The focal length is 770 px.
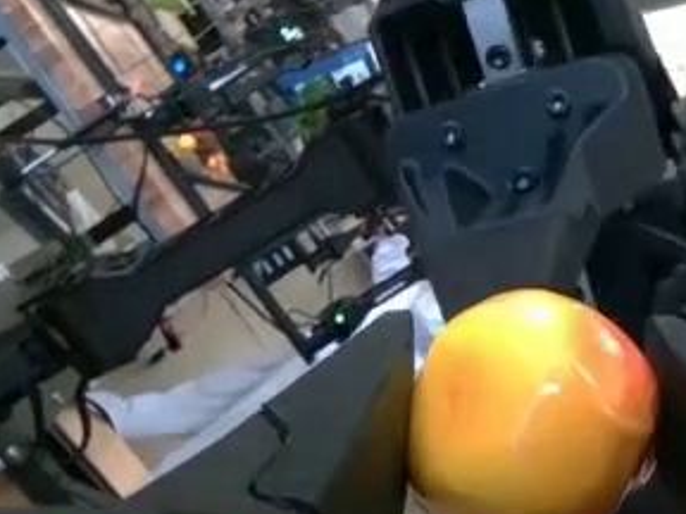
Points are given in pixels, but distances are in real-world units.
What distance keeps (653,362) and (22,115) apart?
280.4 centimetres

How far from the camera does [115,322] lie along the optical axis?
63.4 centimetres

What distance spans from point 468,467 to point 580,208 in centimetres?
8.4

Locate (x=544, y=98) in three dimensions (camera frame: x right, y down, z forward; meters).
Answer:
(0.044, -0.035, 0.163)

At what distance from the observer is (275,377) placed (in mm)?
2239

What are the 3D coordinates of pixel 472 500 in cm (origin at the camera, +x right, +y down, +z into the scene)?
(1.5, 2.8, 8.8)

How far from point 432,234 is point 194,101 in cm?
173.2

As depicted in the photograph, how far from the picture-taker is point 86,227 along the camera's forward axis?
279.6 cm

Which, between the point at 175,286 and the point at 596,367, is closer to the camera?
the point at 596,367

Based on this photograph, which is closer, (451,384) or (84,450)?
(451,384)

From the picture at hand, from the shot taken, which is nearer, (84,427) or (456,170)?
(456,170)

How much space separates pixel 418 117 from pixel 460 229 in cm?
3.1

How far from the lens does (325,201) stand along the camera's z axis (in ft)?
1.920

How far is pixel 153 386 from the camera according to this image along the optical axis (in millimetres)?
3099

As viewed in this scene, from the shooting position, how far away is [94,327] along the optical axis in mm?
635

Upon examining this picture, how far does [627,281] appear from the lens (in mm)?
196

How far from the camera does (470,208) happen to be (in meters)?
0.167

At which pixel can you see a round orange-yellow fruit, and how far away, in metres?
(534,417), 0.086 metres
